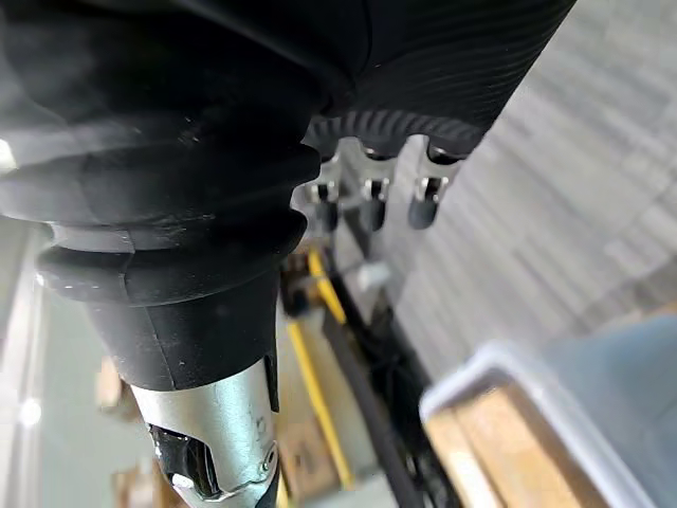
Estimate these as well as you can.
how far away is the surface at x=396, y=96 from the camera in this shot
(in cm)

7.8

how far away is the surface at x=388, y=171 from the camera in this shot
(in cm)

14.8

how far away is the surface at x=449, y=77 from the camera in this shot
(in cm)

7.3

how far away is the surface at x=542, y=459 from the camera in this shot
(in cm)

35.5

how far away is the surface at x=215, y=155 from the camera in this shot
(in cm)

5.1

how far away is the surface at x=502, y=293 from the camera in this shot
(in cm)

94.8

